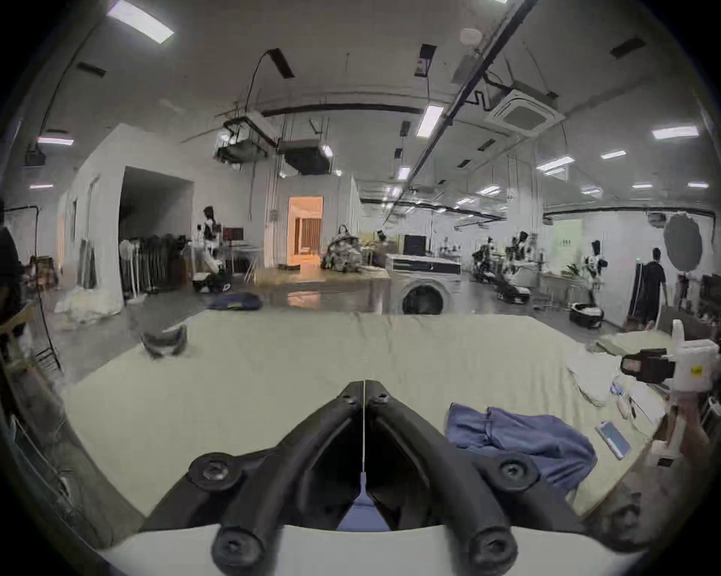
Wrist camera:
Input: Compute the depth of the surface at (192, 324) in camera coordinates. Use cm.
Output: 73 centimetres
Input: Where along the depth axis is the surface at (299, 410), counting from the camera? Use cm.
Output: 43 centimetres
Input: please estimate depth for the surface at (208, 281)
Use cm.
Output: 305 centimetres
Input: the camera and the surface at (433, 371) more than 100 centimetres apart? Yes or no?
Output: no
